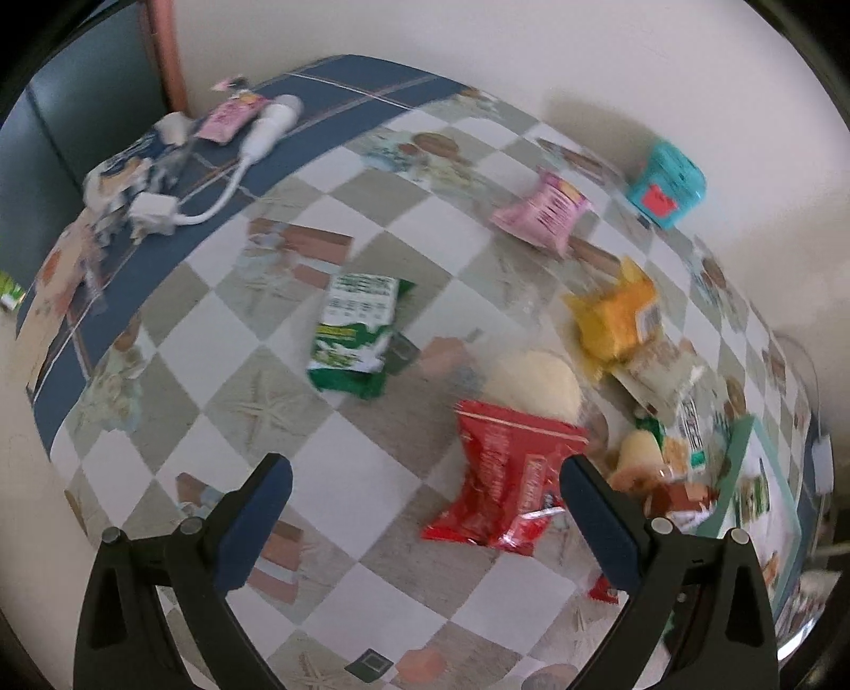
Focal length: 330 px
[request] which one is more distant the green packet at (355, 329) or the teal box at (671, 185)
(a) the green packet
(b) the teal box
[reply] (b) the teal box
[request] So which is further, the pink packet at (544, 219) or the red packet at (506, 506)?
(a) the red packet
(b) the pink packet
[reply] (b) the pink packet
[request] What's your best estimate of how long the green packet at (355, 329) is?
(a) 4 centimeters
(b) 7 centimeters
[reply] (b) 7 centimeters
